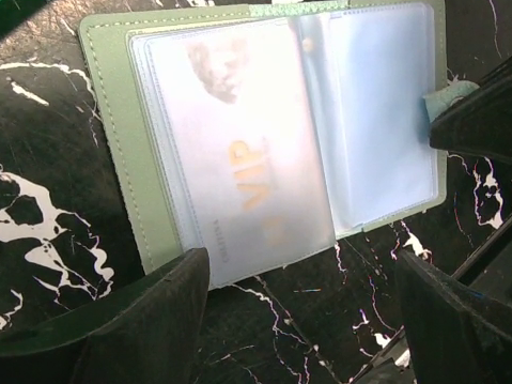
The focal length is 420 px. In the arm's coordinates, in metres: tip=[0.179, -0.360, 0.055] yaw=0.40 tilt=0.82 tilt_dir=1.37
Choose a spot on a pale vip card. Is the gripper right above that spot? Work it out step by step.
Pale vip card: pixel (232, 89)
Where the gripper would land: (266, 240)
Offset right in the picture ≈ -0.013 m
Offset up in the picture ≈ 0.060 m
Picture right, in the arm's axes = (cos(yaw), sin(yaw)) = (cos(0.40), sin(0.40)) = (0.921, 0.389)
Picture up, in the arm's axes = (-sin(yaw), cos(yaw)) = (-0.389, 0.921)
Move = offset right × picture right + offset up × picture up = -0.013 × (0.921, 0.389) + 0.060 × (-0.389, 0.921) = (-0.035, 0.050) m
Goal = tip + move = (0.179, -0.360) + (-0.035, 0.050) = (0.144, -0.310) m
Distance to move = √((-0.035)² + 0.050²) = 0.061 m
Lined up (within 0.02 m)? 0.061 ≥ 0.02, so no
